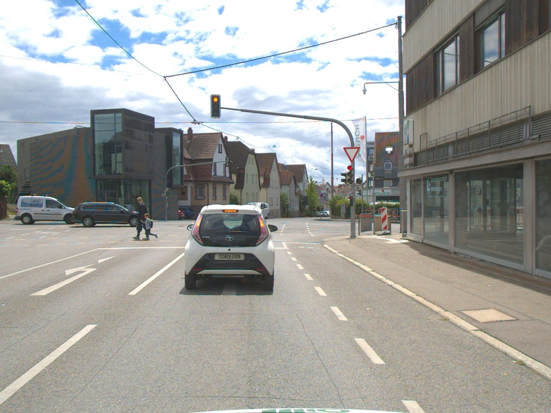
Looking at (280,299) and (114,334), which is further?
(280,299)

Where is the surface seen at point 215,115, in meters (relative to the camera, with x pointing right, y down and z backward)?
(-2.71, -3.91, -24.92)

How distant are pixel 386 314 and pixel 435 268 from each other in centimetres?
541

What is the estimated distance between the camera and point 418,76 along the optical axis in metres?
19.9

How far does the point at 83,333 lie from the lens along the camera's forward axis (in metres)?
6.56

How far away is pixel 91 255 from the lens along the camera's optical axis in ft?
56.3

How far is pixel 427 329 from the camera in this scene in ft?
23.2

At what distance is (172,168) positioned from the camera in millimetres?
56778

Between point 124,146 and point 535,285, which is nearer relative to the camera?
point 535,285

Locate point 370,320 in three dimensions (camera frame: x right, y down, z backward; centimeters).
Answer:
(128, 147, -753)

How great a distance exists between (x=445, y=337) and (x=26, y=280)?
335 inches

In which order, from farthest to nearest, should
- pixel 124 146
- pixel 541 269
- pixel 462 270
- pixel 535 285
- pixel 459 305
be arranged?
pixel 124 146 → pixel 462 270 → pixel 541 269 → pixel 535 285 → pixel 459 305

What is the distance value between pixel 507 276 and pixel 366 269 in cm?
334

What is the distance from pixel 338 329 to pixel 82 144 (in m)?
50.5

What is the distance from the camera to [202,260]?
9466 mm

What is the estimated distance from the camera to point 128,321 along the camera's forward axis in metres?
7.18

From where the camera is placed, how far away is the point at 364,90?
109ft

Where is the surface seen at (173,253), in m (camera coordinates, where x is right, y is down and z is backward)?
(-3.19, 1.39, -17.44)

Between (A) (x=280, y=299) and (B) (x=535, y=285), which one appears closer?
(A) (x=280, y=299)

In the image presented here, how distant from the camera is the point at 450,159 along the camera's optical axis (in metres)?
16.5

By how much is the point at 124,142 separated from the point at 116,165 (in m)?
2.14

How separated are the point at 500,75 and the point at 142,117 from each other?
151 ft

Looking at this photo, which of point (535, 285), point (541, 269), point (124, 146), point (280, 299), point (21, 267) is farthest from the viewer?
point (124, 146)
